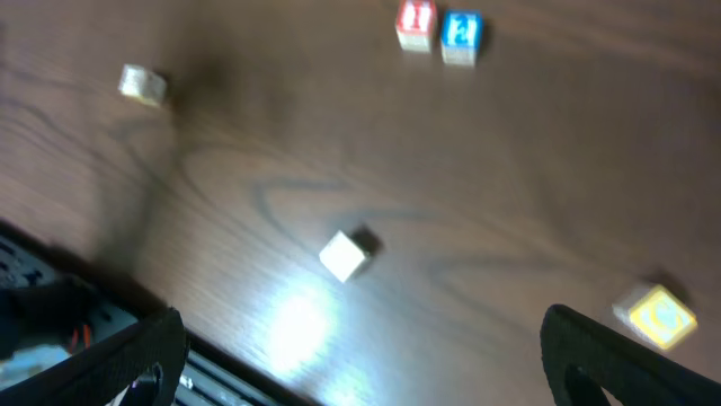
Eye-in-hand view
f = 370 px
Q1. What about the block at 651,311, within 40cm of the jaw tips? Yes or no?
A1. Yes

Q2. How much do the fingers need to go left or right to get in line with the pale wooden cube at 143,85, in centimetres? Number only. Positive means right.
A2. -23.7

Q3. Distance the end effector must still advance to come level with the pale wooden cube at 143,85, in centimetres? Number only.
A3. 34.2

Q4. Give the vertical distance between the gripper's pointing direction and the pale wooden cube at 143,85 in the hand-mounted camera view. Measure in centimetres. Number only. Count up as positive.
A4. +2.2

